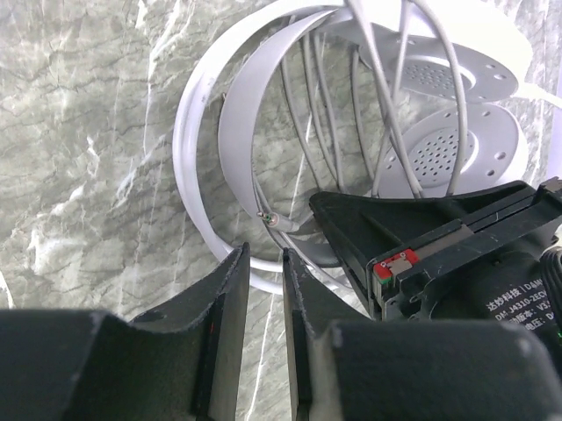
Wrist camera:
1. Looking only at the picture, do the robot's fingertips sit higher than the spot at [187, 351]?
yes
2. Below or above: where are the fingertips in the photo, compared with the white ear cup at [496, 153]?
below
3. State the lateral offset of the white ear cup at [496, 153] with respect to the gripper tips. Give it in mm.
right: 142 millimetres
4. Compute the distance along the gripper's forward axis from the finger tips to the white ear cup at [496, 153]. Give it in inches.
3 inches
